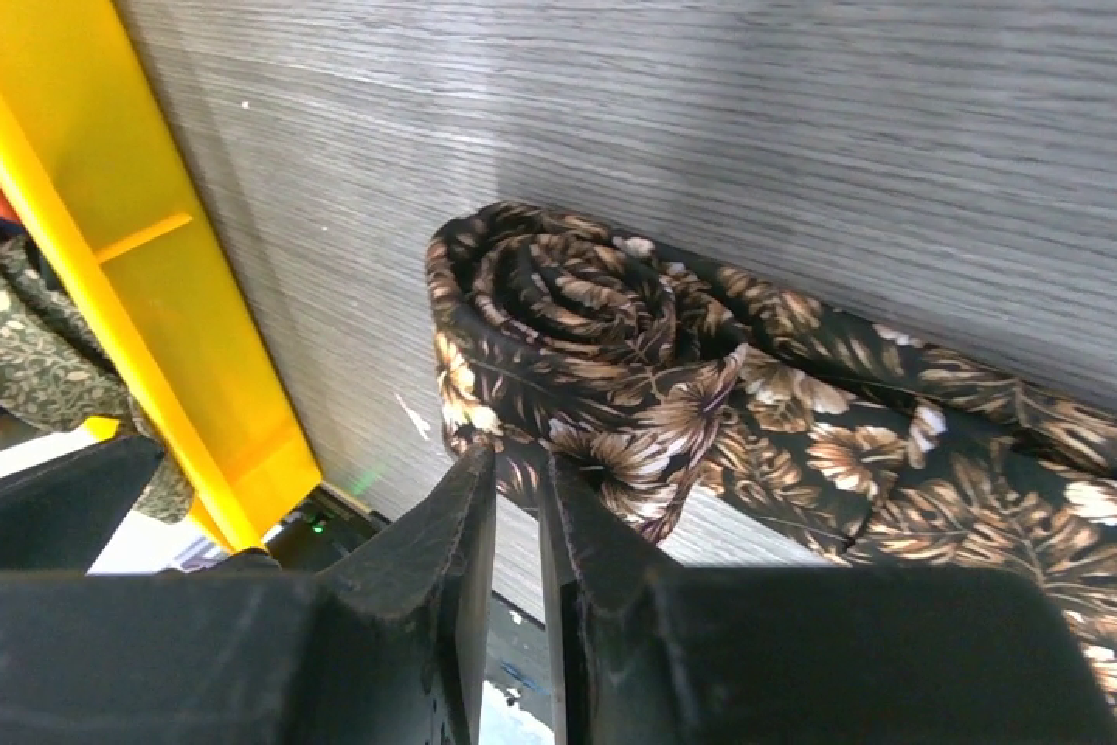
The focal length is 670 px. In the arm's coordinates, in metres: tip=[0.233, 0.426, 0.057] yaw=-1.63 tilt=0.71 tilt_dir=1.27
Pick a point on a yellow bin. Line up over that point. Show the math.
Yellow bin: pixel (31, 62)
Where the gripper would land: (621, 367)
Gap right in the image ≈ -0.196 m
Gap up in the image ≈ 0.049 m
Image right, in the arm's axes = (cos(yaw), sin(yaw)) = (cos(-1.63), sin(-1.63)) = (-0.059, -0.998)
Image up, in the arm's axes = (-sin(yaw), cos(yaw)) = (0.998, -0.059)
Move = gap right · image right + gap up · image up = -0.196 · (-0.059, -0.998) + 0.049 · (0.998, -0.059) = (0.060, 0.193) m
Target = tip + move = (0.233, 0.426) + (0.060, 0.193) = (0.293, 0.619) m
Length of the move = √(0.060² + 0.193²) = 0.202 m
Lined up already (within 0.02 m)? 0.202 ≥ 0.02, so no
